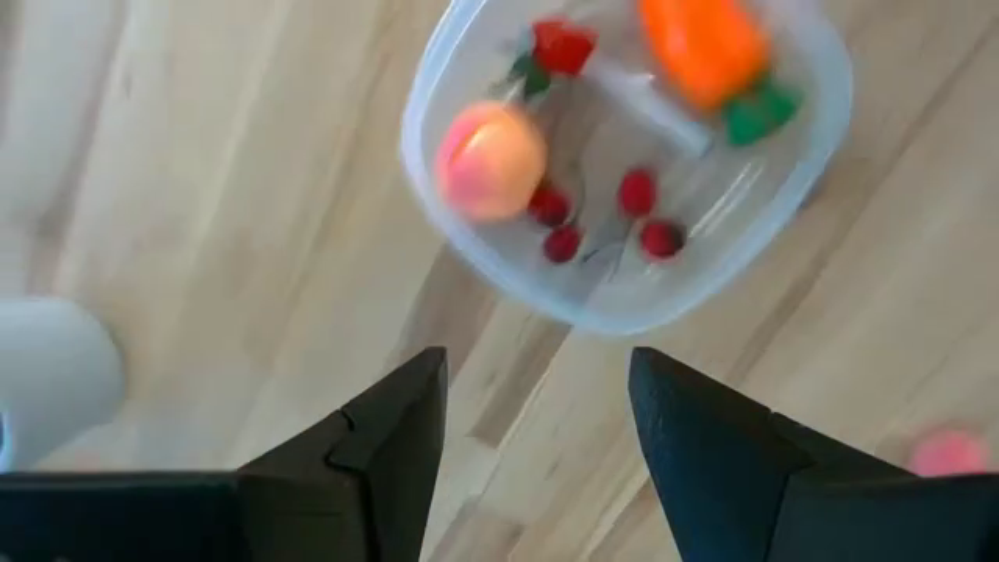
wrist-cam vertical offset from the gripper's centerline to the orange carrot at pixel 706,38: up 8.1 centimetres
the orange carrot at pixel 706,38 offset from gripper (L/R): right 7.3 centimetres
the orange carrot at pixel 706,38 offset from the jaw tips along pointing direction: 13.3 centimetres
